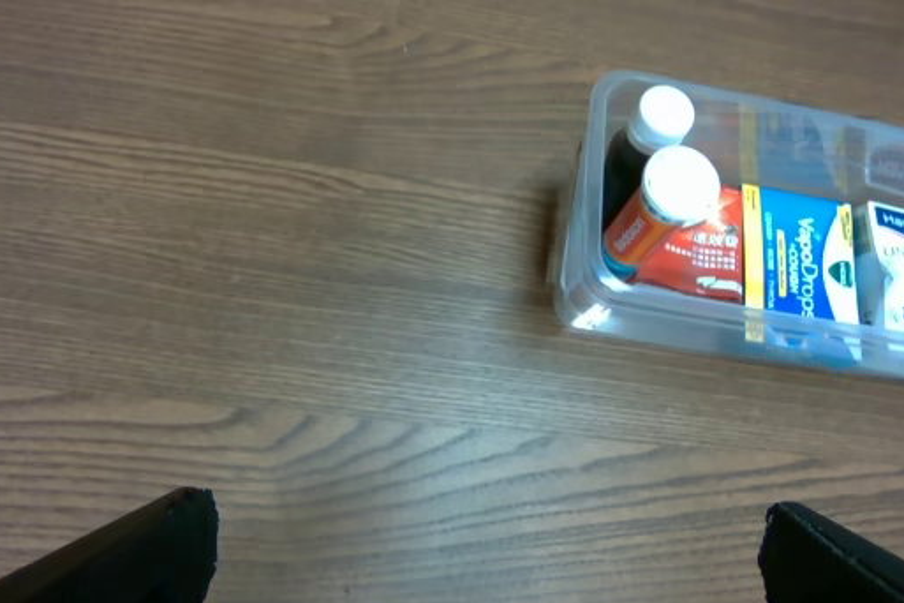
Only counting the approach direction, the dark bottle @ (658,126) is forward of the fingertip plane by 228 millimetres.
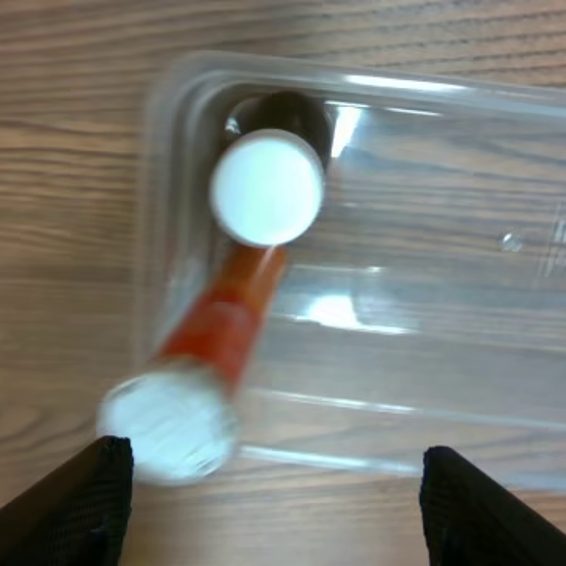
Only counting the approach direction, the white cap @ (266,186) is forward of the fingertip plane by 59 millimetres.
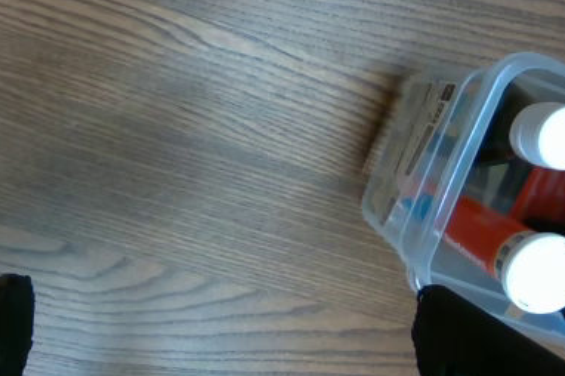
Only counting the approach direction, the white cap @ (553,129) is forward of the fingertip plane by 120 millimetres.
